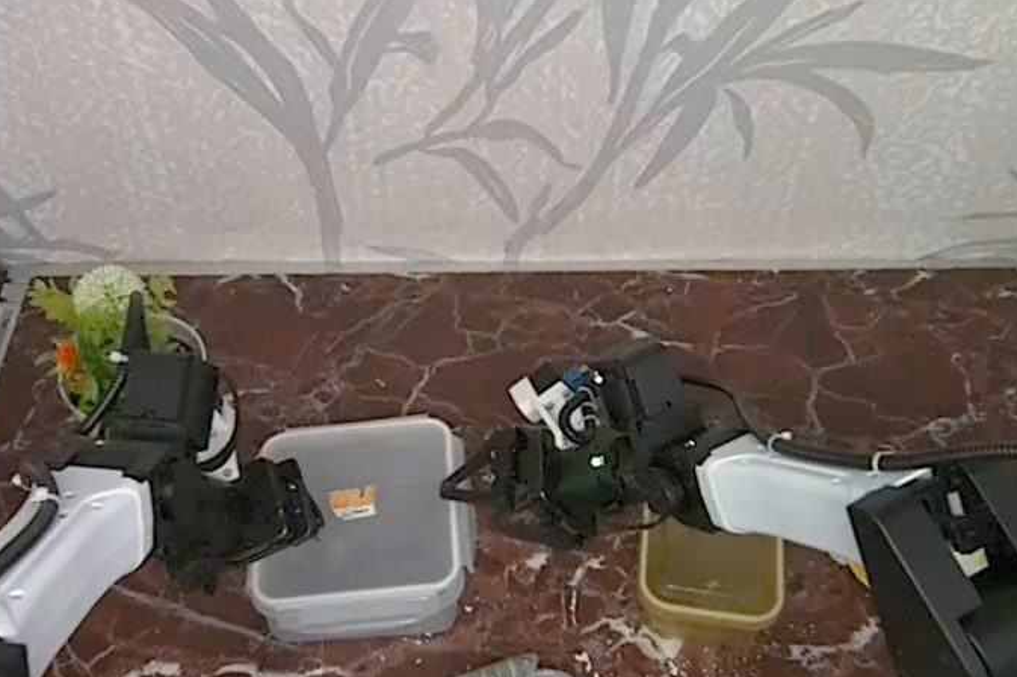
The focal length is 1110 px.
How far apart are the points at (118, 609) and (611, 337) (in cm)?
55.8
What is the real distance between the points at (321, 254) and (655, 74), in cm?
42.1
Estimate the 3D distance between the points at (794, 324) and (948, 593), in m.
0.65
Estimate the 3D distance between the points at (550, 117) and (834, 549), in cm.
60.7
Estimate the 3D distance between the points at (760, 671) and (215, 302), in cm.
67.4
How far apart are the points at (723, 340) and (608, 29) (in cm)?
34.2
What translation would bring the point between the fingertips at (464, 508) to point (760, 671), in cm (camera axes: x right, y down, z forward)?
25.0, 13.4, -2.8
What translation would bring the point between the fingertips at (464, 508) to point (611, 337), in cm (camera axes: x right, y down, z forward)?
15.4, -15.5, 21.4
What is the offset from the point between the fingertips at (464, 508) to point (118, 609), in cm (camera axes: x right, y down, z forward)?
-30.5, 9.1, 1.2
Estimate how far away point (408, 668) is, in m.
0.94
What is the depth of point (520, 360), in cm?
115.8
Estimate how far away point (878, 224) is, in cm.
124.4
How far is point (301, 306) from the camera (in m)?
1.21
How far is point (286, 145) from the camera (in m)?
1.15
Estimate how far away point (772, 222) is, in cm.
123.6
